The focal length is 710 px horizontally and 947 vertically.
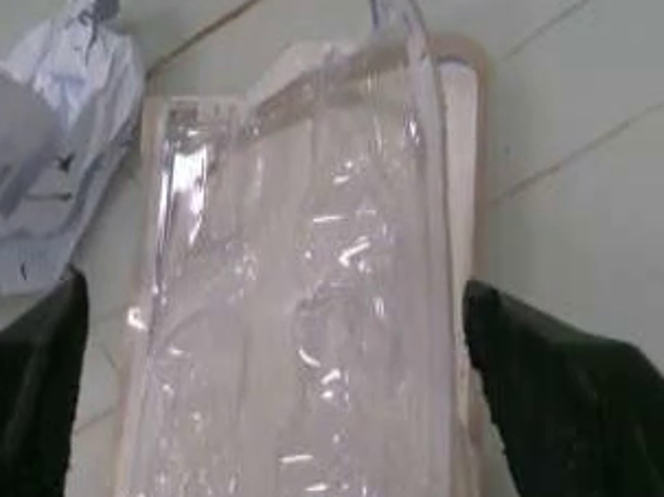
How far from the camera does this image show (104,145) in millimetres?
254

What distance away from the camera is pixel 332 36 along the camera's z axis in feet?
0.83

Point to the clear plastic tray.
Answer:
[296, 489]

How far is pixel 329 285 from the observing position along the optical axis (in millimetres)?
187

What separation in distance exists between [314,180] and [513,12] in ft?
0.23

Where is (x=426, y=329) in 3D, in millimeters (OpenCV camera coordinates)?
(21, 15, 172)

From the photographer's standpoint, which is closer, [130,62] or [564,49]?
[564,49]

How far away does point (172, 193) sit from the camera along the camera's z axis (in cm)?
22.5

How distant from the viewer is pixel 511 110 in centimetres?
20.3

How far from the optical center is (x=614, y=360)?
4.30 inches

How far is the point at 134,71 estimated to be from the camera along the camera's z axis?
0.26m

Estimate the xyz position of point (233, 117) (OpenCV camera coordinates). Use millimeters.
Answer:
(-32, -31, 225)

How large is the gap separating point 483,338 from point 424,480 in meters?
0.04

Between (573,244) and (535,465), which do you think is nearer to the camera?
(535,465)

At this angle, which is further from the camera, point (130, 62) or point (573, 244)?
point (130, 62)

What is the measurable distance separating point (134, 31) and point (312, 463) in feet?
0.65

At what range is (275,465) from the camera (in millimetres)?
174

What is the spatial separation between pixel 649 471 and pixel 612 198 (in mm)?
94
